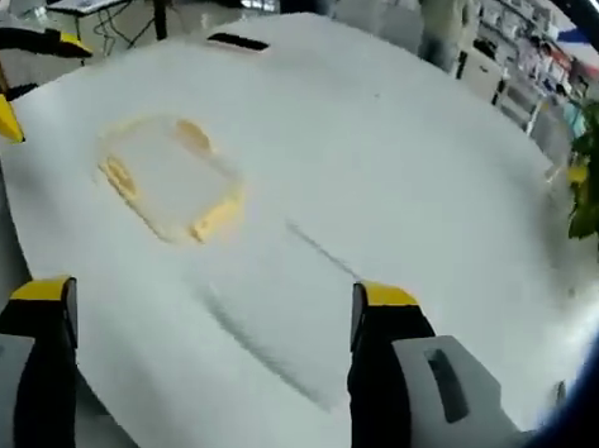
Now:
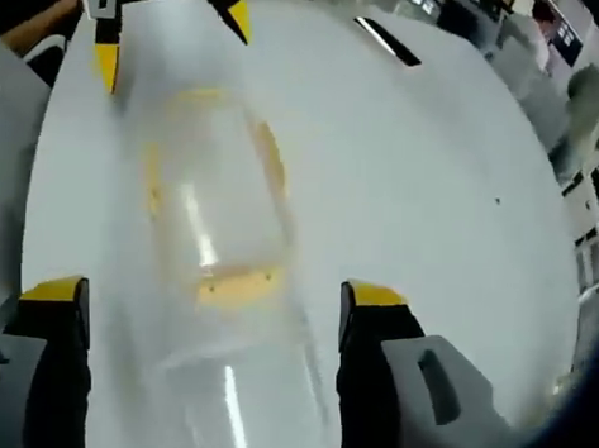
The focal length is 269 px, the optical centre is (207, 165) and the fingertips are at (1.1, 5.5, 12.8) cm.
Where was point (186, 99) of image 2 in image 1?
[111, 133]
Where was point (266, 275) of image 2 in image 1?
[233, 197]
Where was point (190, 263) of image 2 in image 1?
[174, 220]
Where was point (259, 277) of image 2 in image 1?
[230, 201]
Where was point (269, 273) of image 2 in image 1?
[235, 196]
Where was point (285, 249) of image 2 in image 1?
[234, 183]
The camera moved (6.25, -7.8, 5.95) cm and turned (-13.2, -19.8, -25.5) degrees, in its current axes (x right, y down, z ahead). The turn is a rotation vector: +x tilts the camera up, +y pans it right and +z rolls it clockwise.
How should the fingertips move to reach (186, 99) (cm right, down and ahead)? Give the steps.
In image 1: (111, 133)
Lens distortion: small
Without the rotation = (111, 133) rotated by (13.2, 19.8, 25.5) degrees = (239, 53)
Parallax in x = 239 - 186 = 53 px
Pixels from centre = 239 - 207 = 32 px
Depth = (focal length · move right - pixels from centre · move ahead) / parallax = (269 · 6.25 - 32 · 5.95) / 53 = (1681.25 - 190.4) / 53 = 1490.85 / 53 = 28.1 cm
Right of the camera ≈ -2.2 cm
Down from the camera ≈ -7.1 cm
From the fingertips = (right, down, depth) - fingertips = (-2.2, -7.1, 28.1) - (1.1, 5.5, 12.8) = (-3.3, -12.6, 15.3) cm
Would closing now pinch that exact spot? no
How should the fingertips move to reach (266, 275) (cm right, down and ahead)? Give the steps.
In image 1: (233, 197)
Lens distortion: small
Without the rotation = (233, 197) rotated by (13.2, 19.8, 25.5) degrees = (327, 167)
Parallax in y = 167 - 275 = -108 px
Pixels from centre = 167 - 165 = 2 px
Depth = (focal length · move down - pixels from centre · move ahead) / parallax = (269 · (-7.8) - 2 · 5.95) / (-108) = (-2098.2 - 11.9) / (-108) = -2110.1 / (-108) = 19.5 cm
Right of the camera ≈ 4.7 cm
Down from the camera ≈ 8.6 cm
From the fingertips = (right, down, depth) - fingertips = (4.7, 8.6, 19.5) - (1.1, 5.5, 12.8) = (3.6, 3.1, 6.7) cm
Would closing now pinch that exact spot? no
